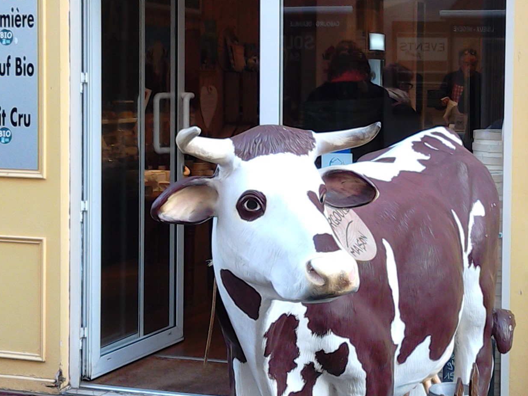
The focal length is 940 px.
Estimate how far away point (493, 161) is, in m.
4.953
